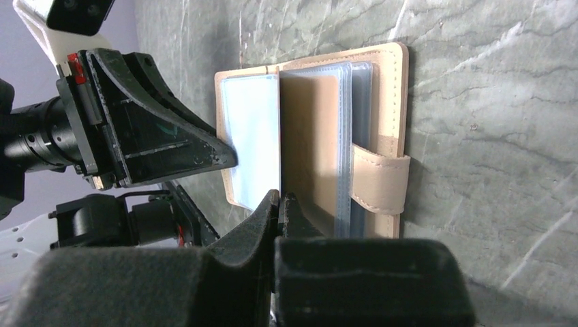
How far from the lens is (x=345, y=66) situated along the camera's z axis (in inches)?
4.57

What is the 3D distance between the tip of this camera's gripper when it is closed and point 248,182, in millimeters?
64

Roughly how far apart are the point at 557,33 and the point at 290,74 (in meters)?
0.10

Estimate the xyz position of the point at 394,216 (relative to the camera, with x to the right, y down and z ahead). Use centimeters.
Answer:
(3.9, 2.1, 11.4)

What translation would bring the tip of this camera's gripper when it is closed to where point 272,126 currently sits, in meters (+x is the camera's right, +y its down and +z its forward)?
(-0.006, -0.039, 0.018)

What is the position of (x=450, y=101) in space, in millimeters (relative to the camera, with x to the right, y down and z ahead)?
(51, -20, 96)

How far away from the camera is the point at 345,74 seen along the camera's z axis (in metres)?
0.11

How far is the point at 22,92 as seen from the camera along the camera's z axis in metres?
0.54

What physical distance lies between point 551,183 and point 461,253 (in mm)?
36

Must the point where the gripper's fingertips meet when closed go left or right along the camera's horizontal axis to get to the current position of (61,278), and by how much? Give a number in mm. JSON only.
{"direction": "left", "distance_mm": 20}

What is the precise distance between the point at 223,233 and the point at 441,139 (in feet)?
0.86

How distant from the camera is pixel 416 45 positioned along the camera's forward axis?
10.2cm

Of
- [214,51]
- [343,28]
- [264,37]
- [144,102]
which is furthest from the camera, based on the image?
[214,51]

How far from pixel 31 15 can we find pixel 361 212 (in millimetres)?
257

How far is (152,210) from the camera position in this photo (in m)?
0.43

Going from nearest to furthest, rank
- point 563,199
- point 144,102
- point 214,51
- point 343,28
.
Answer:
1. point 563,199
2. point 343,28
3. point 144,102
4. point 214,51

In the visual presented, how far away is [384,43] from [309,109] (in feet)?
0.14

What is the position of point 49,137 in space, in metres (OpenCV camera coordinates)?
(-0.186, -0.019, 0.222)

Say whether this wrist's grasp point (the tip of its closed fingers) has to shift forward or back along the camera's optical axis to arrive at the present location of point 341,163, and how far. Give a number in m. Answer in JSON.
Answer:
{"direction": "back", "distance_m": 0.026}

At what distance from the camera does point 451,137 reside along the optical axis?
97 millimetres

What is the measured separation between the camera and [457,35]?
91mm

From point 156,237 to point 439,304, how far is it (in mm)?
463

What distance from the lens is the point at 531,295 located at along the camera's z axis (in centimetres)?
8.4

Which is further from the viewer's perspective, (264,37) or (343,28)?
(264,37)

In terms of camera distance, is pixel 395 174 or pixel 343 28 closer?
pixel 395 174

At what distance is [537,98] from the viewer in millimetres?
77
